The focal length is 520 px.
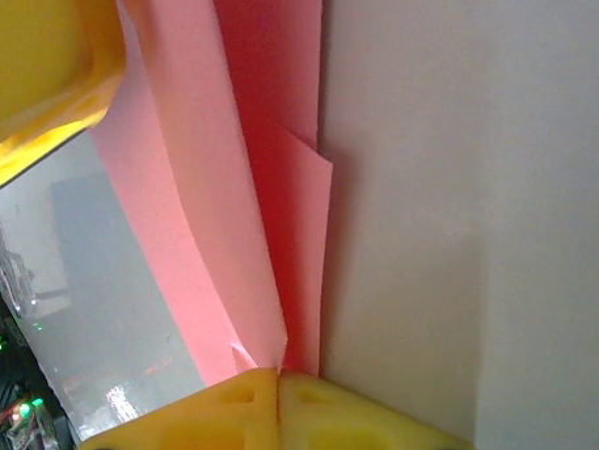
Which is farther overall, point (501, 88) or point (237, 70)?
point (237, 70)

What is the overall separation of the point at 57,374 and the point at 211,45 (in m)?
0.322

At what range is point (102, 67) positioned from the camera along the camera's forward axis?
0.063 metres

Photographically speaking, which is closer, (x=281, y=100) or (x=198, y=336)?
(x=281, y=100)

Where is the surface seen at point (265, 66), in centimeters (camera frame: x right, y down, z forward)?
(-0.5, -2.2, 7.0)

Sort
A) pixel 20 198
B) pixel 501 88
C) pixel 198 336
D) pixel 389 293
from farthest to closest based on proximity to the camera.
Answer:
1. pixel 20 198
2. pixel 198 336
3. pixel 389 293
4. pixel 501 88

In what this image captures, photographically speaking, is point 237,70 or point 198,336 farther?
point 198,336

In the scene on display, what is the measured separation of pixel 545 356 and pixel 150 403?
154mm

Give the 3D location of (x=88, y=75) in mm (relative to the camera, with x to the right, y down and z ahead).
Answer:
(-25, -18, 60)

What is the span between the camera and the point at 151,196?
113 mm

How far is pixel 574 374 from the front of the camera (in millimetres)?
53

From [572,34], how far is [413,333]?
0.040 meters

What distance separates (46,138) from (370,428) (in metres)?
0.065

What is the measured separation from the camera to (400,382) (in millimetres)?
74

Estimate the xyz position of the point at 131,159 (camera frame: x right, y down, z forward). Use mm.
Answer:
(-38, -15, 116)

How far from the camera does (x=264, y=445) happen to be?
0.215ft

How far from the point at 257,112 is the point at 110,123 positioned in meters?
0.063

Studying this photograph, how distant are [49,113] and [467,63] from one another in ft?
0.159

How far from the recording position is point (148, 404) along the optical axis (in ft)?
0.588

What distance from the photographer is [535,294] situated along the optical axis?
0.176 ft

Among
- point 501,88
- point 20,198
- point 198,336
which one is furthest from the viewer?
point 20,198

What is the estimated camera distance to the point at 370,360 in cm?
7.7

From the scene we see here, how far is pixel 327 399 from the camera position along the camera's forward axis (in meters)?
0.080
